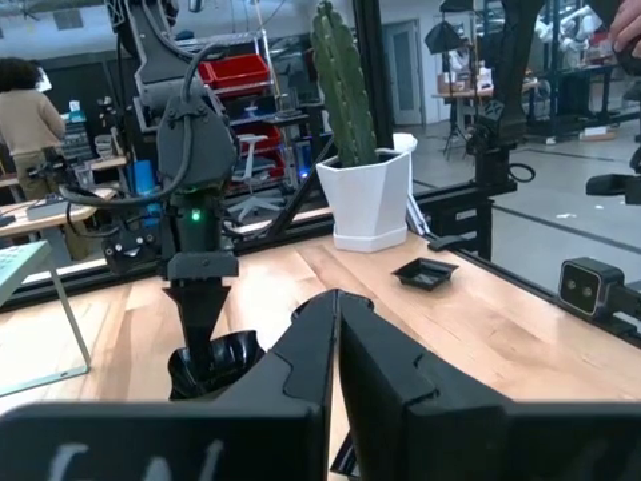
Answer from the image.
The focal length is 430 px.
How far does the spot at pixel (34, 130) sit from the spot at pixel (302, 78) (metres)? 2.69
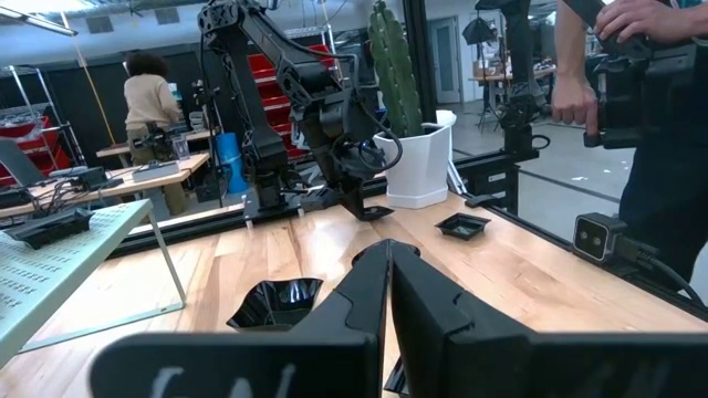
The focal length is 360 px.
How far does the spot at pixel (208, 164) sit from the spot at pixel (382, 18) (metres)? 2.07
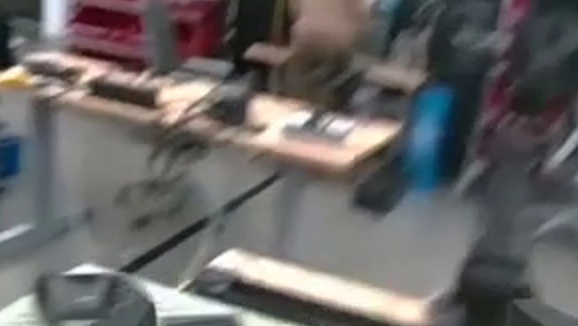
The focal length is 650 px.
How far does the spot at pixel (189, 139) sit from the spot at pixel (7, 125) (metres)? 1.96
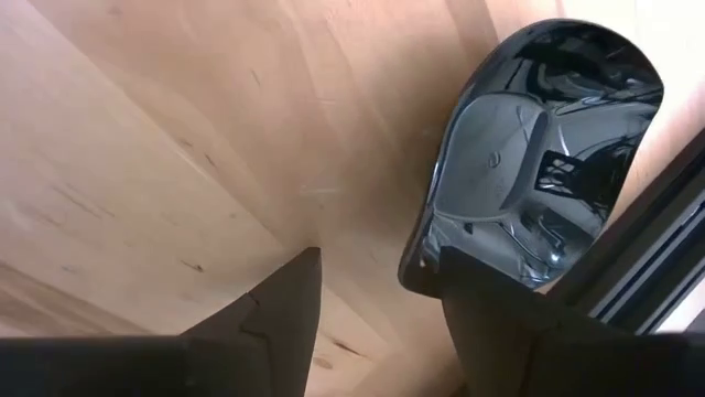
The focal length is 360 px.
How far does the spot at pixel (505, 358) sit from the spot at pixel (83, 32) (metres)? 0.10
